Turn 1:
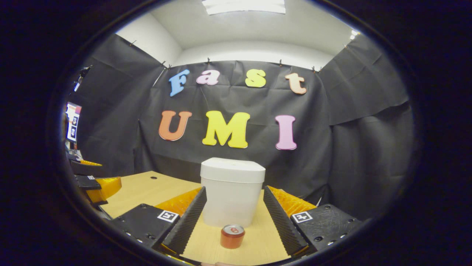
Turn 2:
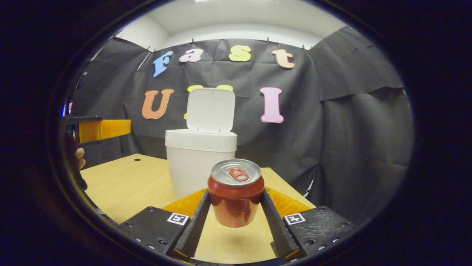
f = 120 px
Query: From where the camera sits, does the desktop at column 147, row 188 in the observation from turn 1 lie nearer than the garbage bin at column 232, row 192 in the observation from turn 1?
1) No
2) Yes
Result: 1)
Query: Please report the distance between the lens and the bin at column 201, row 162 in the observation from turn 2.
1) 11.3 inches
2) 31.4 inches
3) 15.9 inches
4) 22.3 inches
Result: 1)
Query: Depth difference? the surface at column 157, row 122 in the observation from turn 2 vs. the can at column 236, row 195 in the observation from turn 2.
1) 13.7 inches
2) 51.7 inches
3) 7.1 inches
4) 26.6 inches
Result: 4)
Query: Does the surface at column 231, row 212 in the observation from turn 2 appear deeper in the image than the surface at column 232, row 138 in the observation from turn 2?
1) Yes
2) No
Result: 2)
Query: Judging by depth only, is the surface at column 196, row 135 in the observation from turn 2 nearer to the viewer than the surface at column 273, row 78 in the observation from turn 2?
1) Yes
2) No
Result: 1)
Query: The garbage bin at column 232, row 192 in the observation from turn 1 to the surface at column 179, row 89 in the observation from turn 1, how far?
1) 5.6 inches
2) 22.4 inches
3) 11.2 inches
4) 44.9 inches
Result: 4)
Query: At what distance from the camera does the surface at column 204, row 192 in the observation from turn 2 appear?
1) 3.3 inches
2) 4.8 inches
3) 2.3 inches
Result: 2)
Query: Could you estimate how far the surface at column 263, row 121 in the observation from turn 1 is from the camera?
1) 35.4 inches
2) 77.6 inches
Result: 1)
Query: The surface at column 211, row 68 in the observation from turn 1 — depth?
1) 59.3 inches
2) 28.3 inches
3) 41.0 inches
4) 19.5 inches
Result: 3)
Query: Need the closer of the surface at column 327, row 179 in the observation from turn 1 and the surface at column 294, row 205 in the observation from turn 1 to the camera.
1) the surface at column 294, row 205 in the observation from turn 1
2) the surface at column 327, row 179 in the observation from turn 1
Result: 1)
